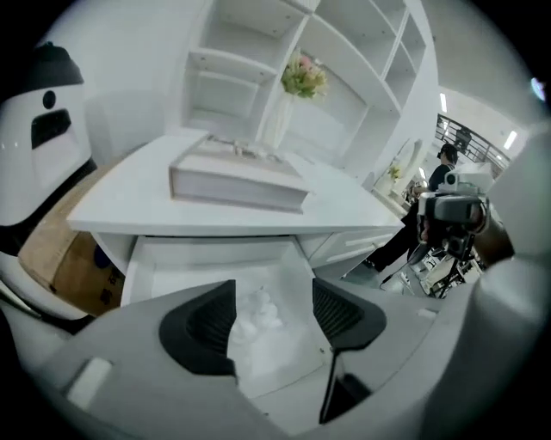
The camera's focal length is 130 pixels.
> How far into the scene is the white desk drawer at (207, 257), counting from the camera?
The white desk drawer at (207, 257) lies at roughly 260 millimeters from the camera.
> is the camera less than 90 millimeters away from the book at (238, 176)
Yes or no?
no
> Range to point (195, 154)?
Measured from the camera, point (195, 154) is 143 millimeters away.
